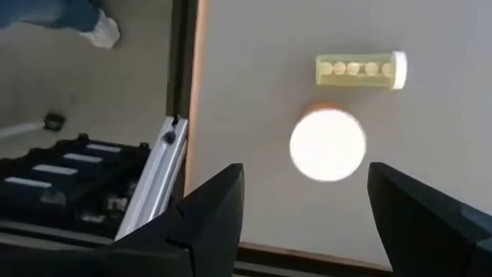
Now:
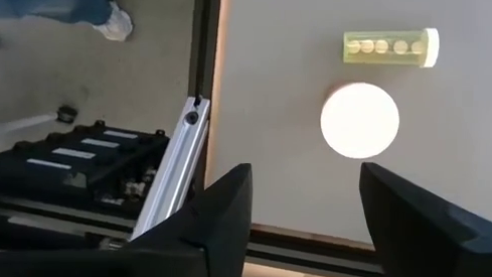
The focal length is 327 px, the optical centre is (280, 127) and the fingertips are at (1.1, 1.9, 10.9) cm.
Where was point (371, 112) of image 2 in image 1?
[338, 138]
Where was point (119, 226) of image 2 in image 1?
[98, 244]
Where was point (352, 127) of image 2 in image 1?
[321, 152]
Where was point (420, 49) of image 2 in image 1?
[389, 72]
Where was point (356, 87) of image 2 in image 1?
[325, 113]
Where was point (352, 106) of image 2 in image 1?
[321, 131]
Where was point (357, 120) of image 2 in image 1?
[325, 145]
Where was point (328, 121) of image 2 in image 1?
[297, 145]
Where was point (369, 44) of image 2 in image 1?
[341, 66]
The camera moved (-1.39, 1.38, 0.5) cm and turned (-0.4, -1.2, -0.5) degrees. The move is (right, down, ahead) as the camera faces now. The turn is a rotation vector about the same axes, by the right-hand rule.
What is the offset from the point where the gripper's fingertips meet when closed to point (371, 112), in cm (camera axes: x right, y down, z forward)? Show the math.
Match in image 1: (338, 138)
Lens distortion: small
Without the rotation = (338, 138) rotated by (0.4, 1.2, 0.5) degrees = (345, 136)
Parallax in x = 345 - 371 = -26 px
Pixels from centre = 345 - 280 = 65 px
Depth = (focal length * move right - pixels from centre * move ahead) / parallax = (327 * (-1.39) - 65 * 0.5) / (-26) = (-454.53 - 32.5) / (-26) = -487.03 / (-26) = 18.7 cm
Right of the camera = (x - centre x) * depth / focal length = (371 - 280) * 18.7 / 327 = 5.2 cm
Down from the camera = (y - centre y) * depth / focal length = (112 - 127) * 18.7 / 327 = -0.9 cm
From the fingertips = (right, down, depth) - fingertips = (5.2, -0.9, 18.7) - (1.1, 1.9, 10.9) = (4.1, -2.8, 7.8) cm
Between the fingers? no
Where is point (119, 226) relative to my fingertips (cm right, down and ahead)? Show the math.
Match in image 1: (98, 244)
Lens distortion: small
Without the rotation = (98, 244) rotated by (0.4, 1.2, 0.5) degrees = (106, 239)
Parallax in x = 106 - 119 = -13 px
Pixels from centre = 106 - 280 = -174 px
Depth = (focal length * move right - pixels from centre * move ahead) / parallax = (327 * (-1.39) - (-174) * 0.5) / (-13) = (-454.53 - (-87)) / (-13) = -367.53 / (-13) = 28.3 cm
Right of the camera ≈ -14.1 cm
Down from the camera ≈ 8.6 cm
From the fingertips = (right, down, depth) - fingertips = (-14.1, 8.6, 28.3) - (1.1, 1.9, 10.9) = (-15.2, 6.7, 17.4) cm
Between the fingers? no
